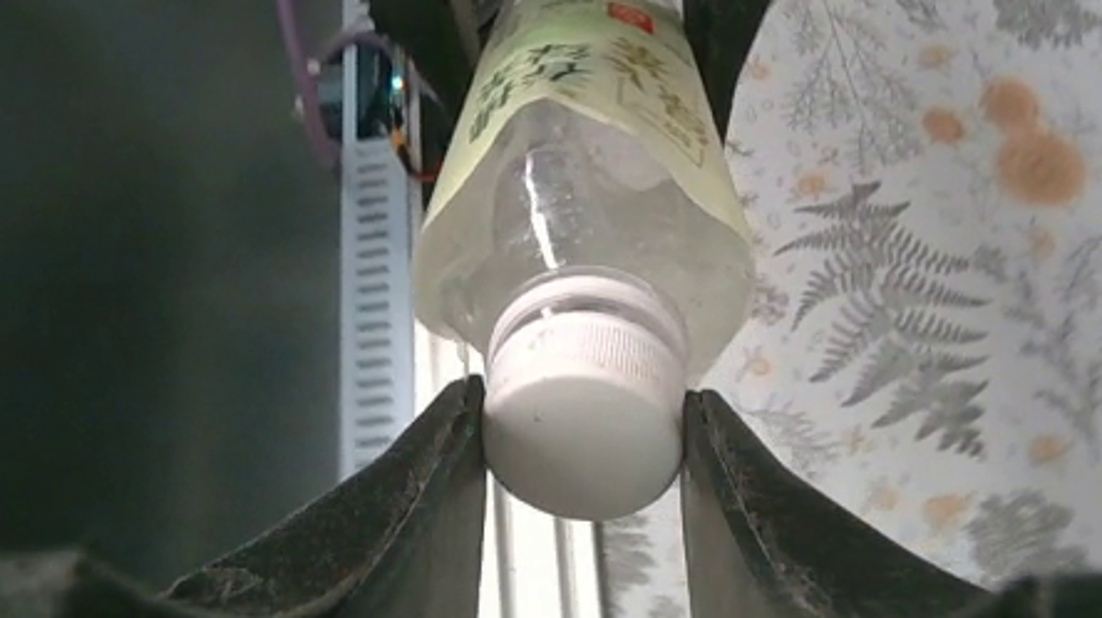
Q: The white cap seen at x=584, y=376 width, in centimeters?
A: around 2.7 centimeters
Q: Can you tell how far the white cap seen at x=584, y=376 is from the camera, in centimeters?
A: around 13.1 centimeters
